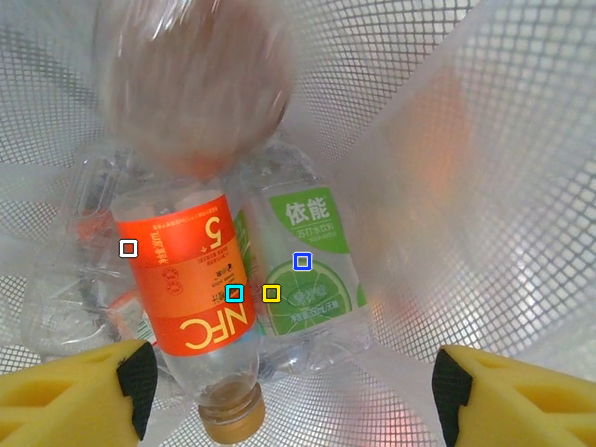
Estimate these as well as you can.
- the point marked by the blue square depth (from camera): 8 in
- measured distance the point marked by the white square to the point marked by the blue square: 4 in
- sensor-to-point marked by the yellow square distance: 8 in
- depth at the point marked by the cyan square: 8 in
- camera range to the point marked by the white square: 7 in
